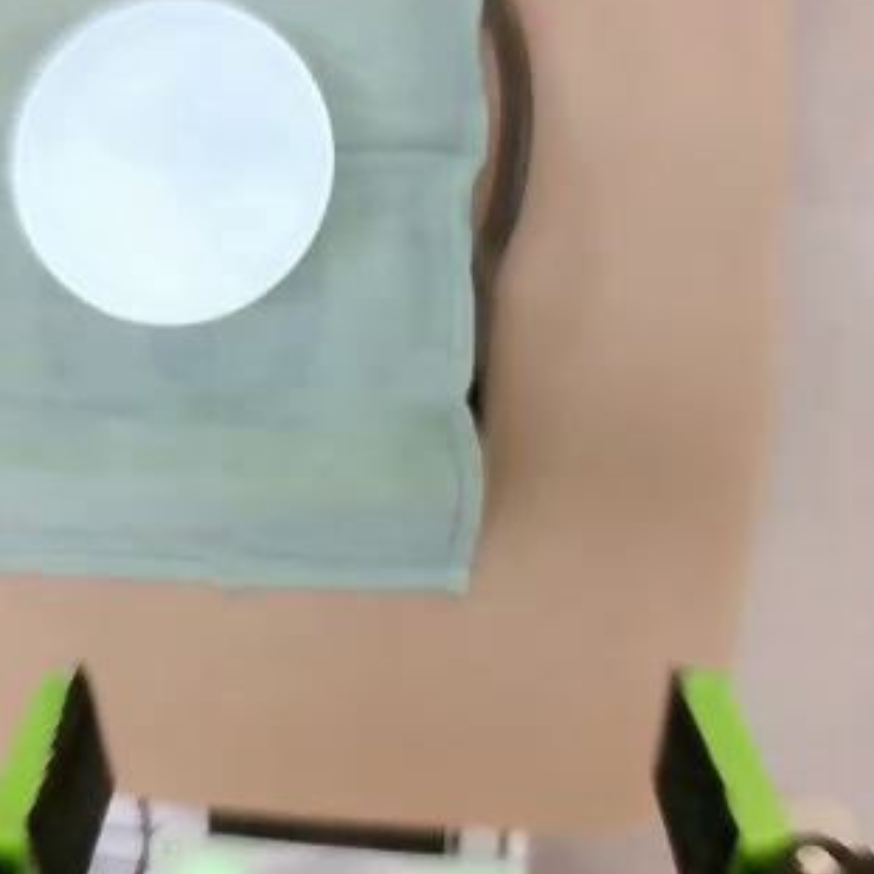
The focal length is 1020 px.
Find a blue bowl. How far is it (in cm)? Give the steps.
Position in the image: (170, 155)
Opposite edges: (54, 276), (289, 42)
Span in the image = √((289 − 54)² + (276 − 42)²) = 332 px
True span ≈ 11.5 cm
Distance = focal length × true span / span in the image = 1020 × 11.5 / 332 = 35.3 cm
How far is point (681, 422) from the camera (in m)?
0.40
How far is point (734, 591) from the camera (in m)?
0.41
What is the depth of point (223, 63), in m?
0.33
